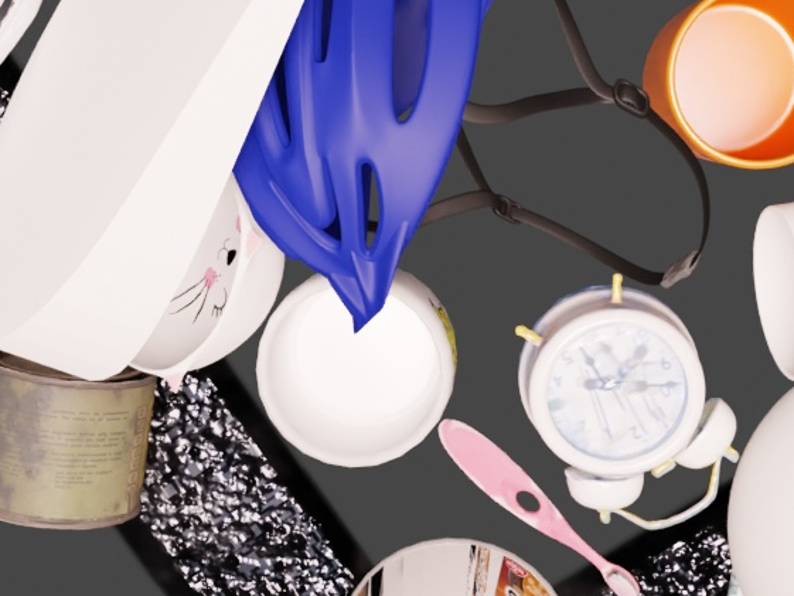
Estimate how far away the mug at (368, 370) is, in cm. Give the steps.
Opposite edges: (255, 368), (456, 368)
True size ≈ 9.7 cm
Size in the image = 456 - 255 = 201 px
Focal length ≈ 1300 px
Depth = focal length * true size / size in the image = 1300 * 9.7 / 201 = 62.7 cm
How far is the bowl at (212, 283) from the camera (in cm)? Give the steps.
Opposite edges: (237, 183), (138, 371)
True size ≈ 10.2 cm
Size in the image = sqrt((237 - 138)^2 + (371 - 183)^2) = 212 px
Depth = focal length * true size / size in the image = 1300 * 10.2 / 212 = 62.5 cm
